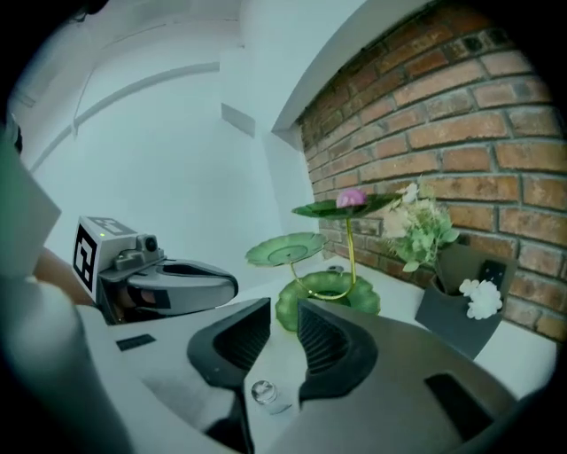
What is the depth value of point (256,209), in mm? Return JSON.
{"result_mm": 713}
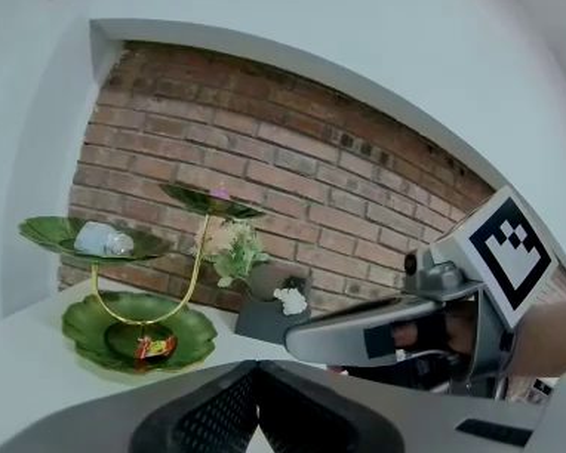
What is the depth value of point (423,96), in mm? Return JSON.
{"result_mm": 534}
